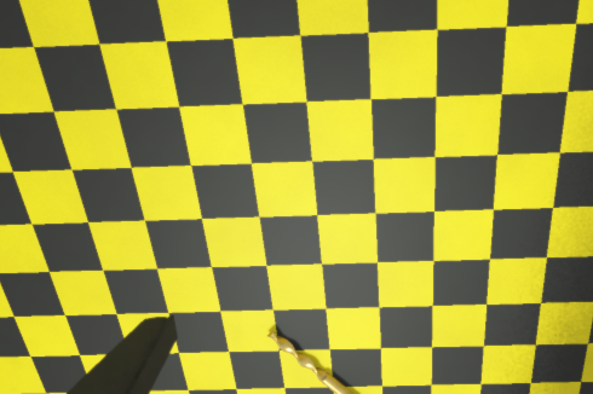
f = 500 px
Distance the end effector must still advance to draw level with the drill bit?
Along where the gripper points, the separation between its tips and the drill bit is 11.0 centimetres.
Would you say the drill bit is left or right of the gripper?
Horizontally, the drill bit is offset from the gripper to the left.
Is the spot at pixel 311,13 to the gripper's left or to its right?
From the hand's current position, the spot at pixel 311,13 is to the left.
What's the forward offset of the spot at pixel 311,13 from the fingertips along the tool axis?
In the gripper's forward direction, the gap from the tips to the spot at pixel 311,13 measures 10.8 centimetres.
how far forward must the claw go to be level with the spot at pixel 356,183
Projected onto the approach axis, the distance from the fingertips to the spot at pixel 356,183 comes to 11.0 centimetres.
